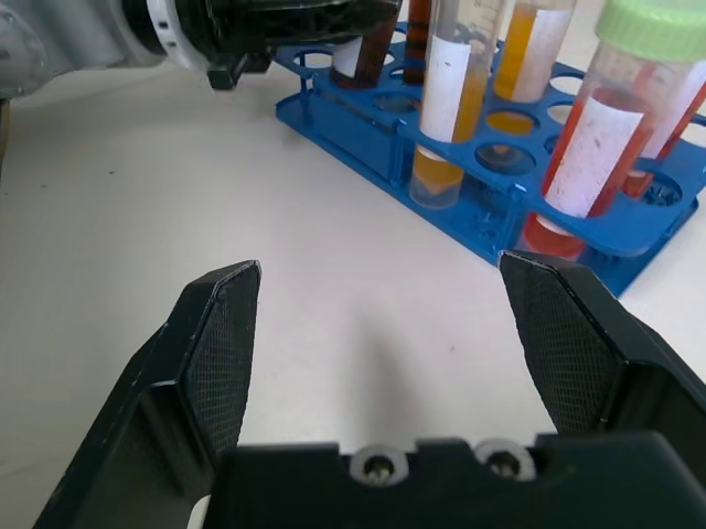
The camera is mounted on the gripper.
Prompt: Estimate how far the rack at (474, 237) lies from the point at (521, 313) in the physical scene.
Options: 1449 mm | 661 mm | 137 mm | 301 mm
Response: 137 mm

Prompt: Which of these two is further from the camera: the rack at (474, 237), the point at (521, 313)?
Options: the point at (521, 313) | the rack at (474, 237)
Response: the rack at (474, 237)

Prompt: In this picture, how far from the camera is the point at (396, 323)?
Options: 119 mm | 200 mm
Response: 200 mm

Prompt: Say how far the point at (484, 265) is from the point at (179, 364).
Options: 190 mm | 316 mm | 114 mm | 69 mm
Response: 190 mm

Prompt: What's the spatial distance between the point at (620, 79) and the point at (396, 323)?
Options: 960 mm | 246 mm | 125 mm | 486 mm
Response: 125 mm

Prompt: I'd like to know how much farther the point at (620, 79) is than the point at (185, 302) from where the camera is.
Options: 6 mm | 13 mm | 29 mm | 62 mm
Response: 62 mm

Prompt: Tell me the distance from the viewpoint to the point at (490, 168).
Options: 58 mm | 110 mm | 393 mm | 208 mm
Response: 208 mm

